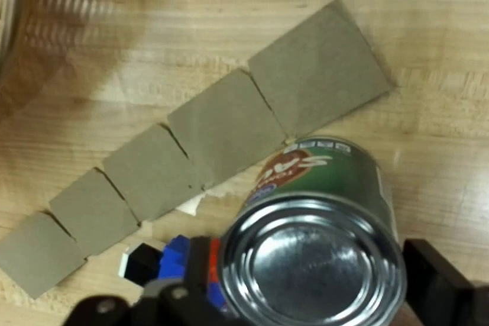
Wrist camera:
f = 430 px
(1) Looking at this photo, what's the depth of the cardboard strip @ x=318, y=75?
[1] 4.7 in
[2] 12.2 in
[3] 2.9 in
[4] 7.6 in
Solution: 4
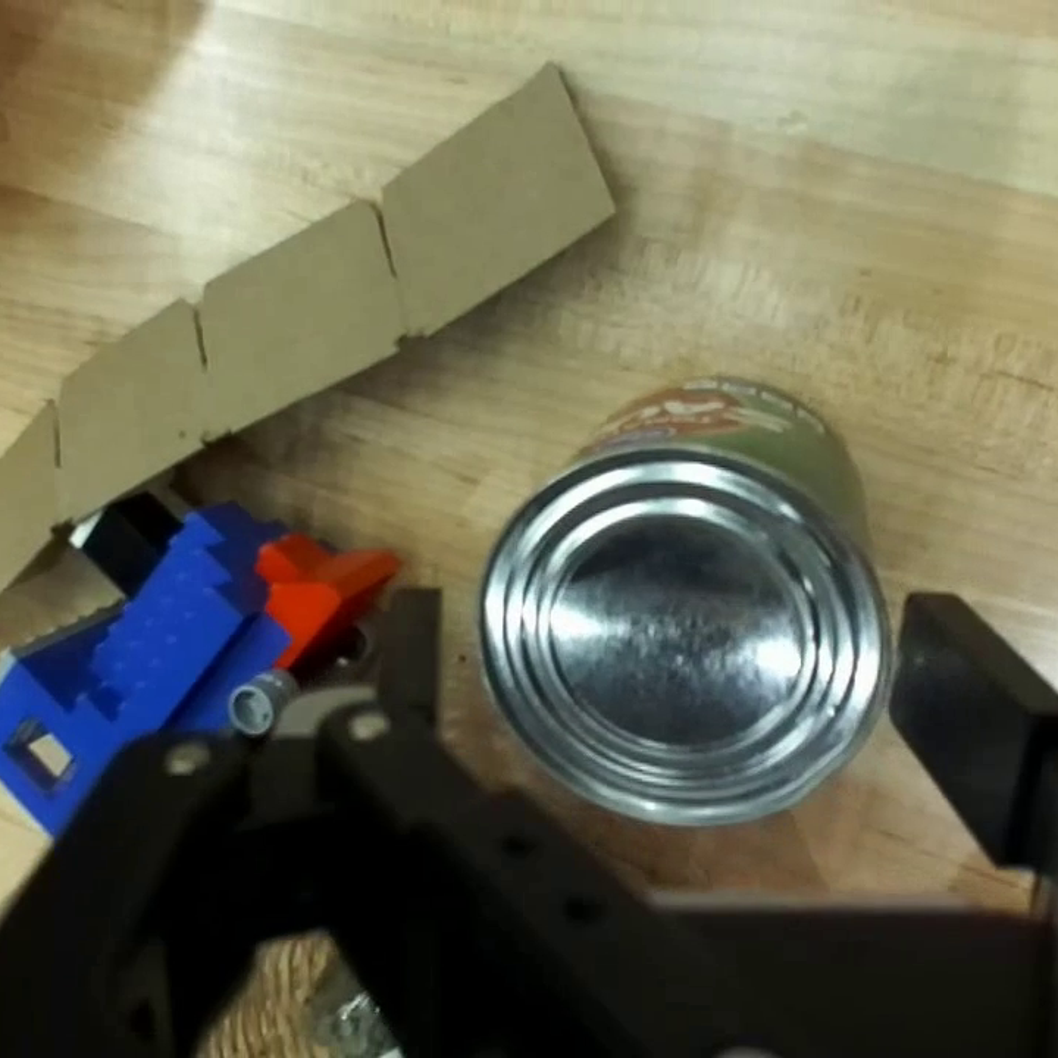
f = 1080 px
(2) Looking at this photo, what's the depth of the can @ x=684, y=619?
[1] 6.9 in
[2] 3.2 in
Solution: 1
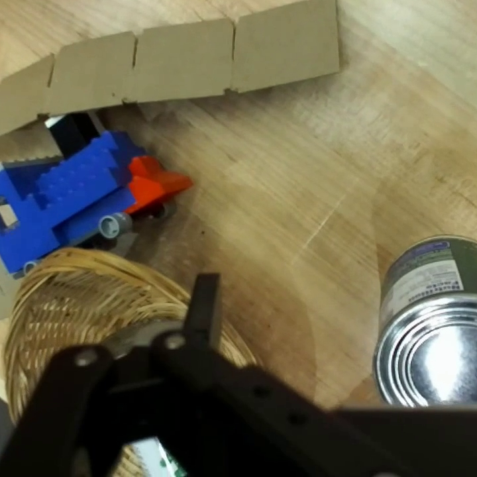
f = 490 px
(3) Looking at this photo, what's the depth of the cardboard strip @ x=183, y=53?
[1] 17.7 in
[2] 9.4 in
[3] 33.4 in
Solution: 2
